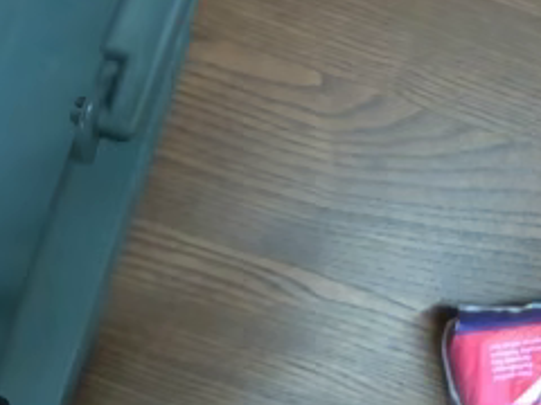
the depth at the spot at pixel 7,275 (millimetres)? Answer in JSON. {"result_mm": 455}
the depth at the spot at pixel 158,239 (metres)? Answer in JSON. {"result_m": 0.462}
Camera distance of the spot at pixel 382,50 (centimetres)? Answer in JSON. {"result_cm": 47.5}
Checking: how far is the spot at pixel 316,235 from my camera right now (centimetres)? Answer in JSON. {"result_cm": 46.3}
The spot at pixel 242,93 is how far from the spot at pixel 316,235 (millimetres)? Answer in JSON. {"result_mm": 101}
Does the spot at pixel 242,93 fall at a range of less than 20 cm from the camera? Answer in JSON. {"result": false}
